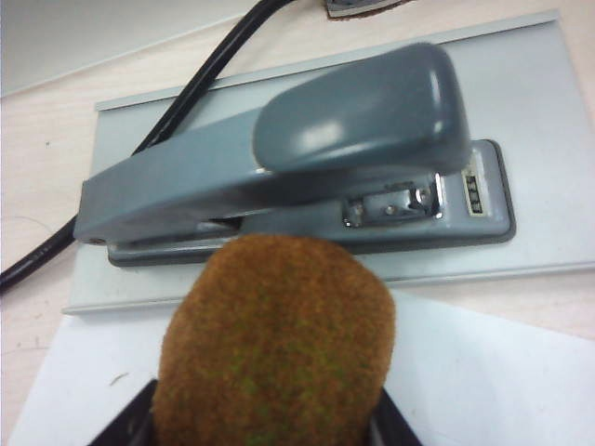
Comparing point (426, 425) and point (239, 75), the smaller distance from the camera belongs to point (426, 425).
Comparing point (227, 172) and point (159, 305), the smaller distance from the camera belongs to point (227, 172).
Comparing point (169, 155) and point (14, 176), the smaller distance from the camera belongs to point (169, 155).
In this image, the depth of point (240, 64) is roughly 178 millimetres.
